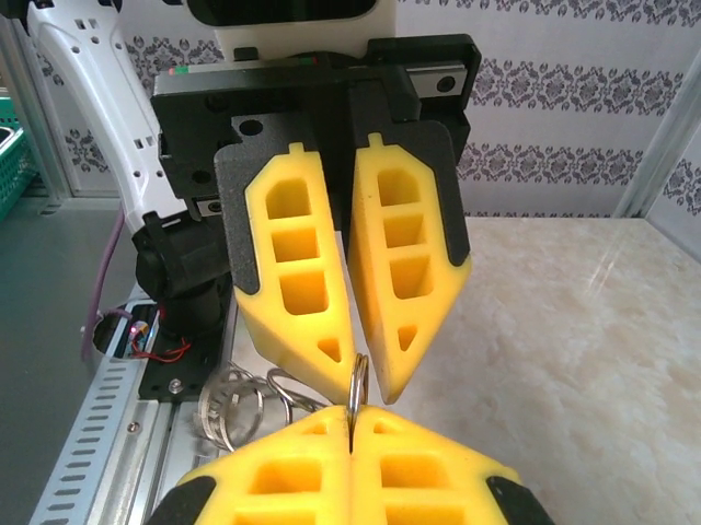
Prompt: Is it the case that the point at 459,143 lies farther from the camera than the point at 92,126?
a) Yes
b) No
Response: b

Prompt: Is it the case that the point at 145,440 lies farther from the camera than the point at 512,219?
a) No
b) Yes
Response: a

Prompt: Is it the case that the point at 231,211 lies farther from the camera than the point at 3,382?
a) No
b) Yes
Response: a

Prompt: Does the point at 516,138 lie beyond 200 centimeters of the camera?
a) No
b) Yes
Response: a

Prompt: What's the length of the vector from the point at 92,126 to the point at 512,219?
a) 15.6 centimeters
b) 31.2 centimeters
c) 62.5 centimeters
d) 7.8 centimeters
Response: c

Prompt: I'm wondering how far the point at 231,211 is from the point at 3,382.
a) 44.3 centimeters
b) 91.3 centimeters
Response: a

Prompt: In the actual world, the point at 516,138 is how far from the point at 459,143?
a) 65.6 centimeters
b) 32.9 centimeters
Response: a

